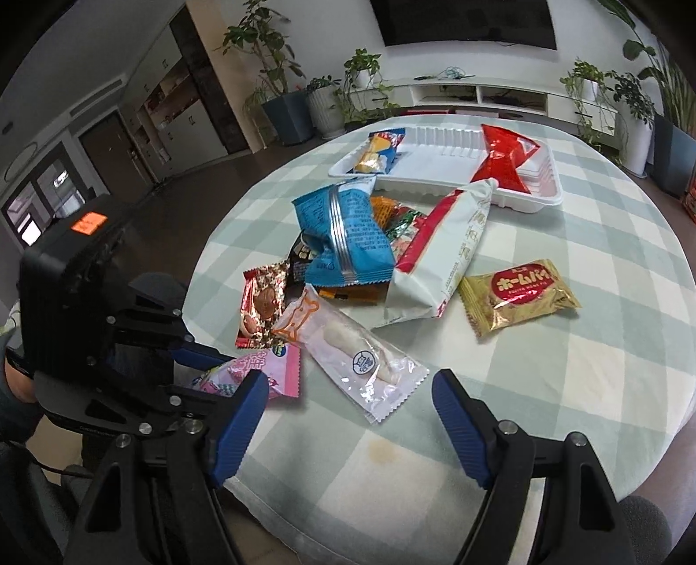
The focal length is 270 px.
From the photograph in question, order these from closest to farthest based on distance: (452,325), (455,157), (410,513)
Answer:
1. (410,513)
2. (452,325)
3. (455,157)

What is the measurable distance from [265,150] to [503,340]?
3.218m

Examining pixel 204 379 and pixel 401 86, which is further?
pixel 401 86

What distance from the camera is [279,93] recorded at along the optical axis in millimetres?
2155

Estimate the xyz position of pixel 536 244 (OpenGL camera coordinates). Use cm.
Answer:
(16.5, 3.6, -19.4)

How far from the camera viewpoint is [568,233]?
19.2cm

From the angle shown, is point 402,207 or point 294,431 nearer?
point 294,431

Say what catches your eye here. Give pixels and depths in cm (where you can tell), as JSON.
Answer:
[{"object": "white tray", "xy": [440, 151], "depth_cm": 36.1}, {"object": "white-and-red bag", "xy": [445, 257], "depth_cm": 16.9}, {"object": "low TV shelf", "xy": [480, 94], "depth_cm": 141.2}, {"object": "gold packet", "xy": [520, 296], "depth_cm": 14.9}, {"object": "small blue-orange packet", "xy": [379, 151], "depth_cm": 32.4}, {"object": "green-and-white checked cloth", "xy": [590, 371]}]

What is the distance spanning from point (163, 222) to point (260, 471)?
3126 mm

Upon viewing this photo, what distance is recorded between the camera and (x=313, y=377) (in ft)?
0.546

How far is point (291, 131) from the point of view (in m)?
2.343

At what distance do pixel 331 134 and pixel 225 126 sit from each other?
1605mm

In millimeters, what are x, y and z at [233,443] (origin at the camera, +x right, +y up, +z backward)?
(-36, -50, -68)

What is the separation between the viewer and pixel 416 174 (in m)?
0.319

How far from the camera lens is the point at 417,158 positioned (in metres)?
0.356

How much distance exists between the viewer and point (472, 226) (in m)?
0.195

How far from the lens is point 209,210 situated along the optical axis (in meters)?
2.040

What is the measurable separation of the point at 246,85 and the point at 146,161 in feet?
10.821
